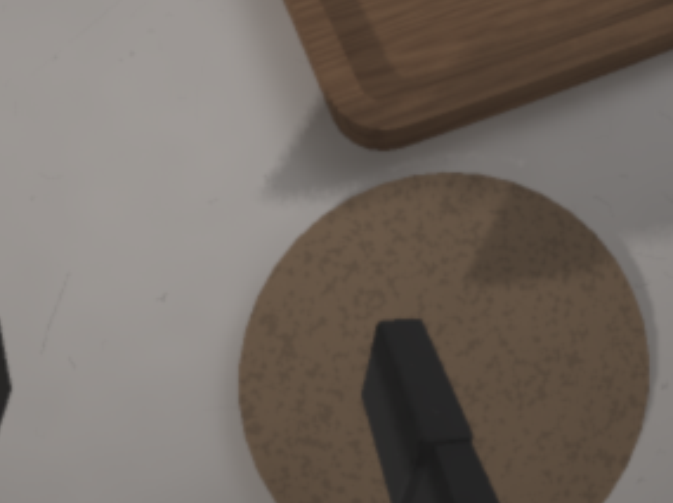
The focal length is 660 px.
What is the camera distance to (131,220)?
0.164 metres

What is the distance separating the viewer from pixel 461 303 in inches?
5.93

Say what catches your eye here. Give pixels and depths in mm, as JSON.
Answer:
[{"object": "coaster", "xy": [499, 338], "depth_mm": 148}]

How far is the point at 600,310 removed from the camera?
14.8 cm

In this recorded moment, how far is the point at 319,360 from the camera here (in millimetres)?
148

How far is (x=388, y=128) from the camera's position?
157mm

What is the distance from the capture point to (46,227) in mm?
165

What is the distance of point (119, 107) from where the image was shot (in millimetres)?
176

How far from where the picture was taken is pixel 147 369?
0.499 ft

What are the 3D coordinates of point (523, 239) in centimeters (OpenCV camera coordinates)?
(4.5, -0.2, 15.5)
